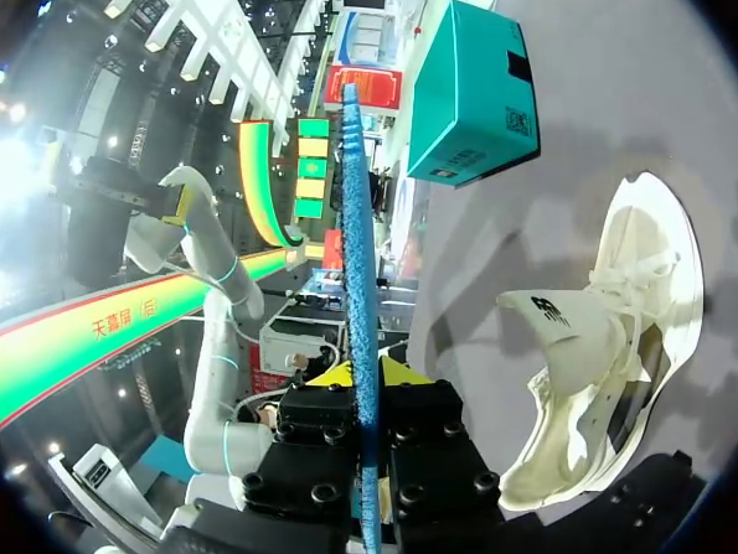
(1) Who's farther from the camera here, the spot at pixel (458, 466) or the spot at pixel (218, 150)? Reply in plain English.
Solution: Measured from the camera, the farther of the spot at pixel (458, 466) and the spot at pixel (218, 150) is the spot at pixel (218, 150).
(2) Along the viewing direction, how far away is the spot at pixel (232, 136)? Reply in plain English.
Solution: The spot at pixel (232, 136) has a depth from the camera of 19.7 feet.
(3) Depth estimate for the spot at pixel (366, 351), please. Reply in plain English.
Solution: From the lens, the spot at pixel (366, 351) is about 0.2 feet away.
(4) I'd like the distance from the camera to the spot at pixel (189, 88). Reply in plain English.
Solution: The range from the camera to the spot at pixel (189, 88) is 12.7 feet.
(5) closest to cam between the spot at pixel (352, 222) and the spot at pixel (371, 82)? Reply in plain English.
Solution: For the spot at pixel (352, 222) versus the spot at pixel (371, 82), closer to the camera is the spot at pixel (352, 222).
